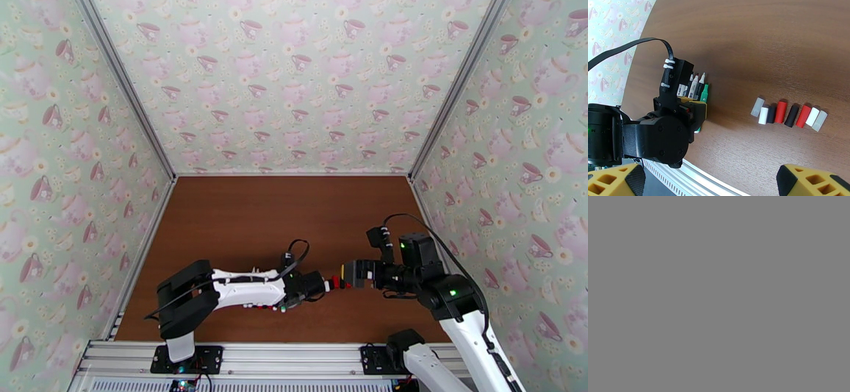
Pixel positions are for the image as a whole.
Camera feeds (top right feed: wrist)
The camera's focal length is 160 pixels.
- Which is the closer one to the gripper tips, the aluminium rail located at [693, 172] or the pen caps located at [789, 113]? Return JSON.
- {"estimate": "pen caps"}
